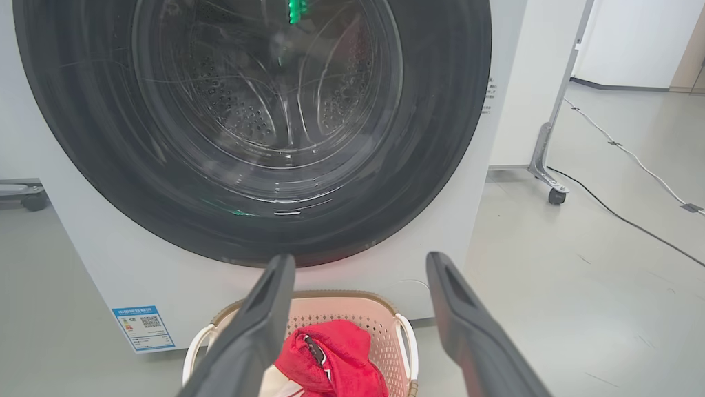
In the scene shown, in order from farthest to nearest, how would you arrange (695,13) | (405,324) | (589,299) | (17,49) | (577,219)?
1. (695,13)
2. (577,219)
3. (589,299)
4. (405,324)
5. (17,49)

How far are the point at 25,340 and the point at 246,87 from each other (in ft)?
2.08

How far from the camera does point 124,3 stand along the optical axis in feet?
1.06

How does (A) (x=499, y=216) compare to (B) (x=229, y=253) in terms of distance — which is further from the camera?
(A) (x=499, y=216)

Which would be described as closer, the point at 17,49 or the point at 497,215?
the point at 17,49

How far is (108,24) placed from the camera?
0.33 metres

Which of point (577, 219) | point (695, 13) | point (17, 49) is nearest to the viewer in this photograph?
point (17, 49)

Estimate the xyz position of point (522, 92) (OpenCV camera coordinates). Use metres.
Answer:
(0.530, -0.330, 1.042)

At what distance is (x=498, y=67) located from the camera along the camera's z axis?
403 millimetres

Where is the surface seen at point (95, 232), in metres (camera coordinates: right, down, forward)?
(-0.335, 0.045, 0.433)

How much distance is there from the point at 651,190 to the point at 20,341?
6.015 feet

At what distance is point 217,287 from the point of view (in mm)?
507

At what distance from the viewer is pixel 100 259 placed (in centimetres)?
45.4

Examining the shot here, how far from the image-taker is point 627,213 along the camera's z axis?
105.2 cm

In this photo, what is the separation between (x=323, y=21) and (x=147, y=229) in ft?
1.08

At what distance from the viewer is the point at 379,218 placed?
435mm

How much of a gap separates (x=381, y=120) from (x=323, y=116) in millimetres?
77

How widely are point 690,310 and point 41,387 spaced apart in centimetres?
125.4

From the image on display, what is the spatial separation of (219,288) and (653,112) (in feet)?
9.45

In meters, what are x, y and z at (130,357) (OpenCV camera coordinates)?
(-0.383, 0.275, 0.570)

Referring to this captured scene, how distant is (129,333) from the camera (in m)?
0.53

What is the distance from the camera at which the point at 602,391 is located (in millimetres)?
531

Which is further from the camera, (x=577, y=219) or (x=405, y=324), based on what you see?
(x=577, y=219)
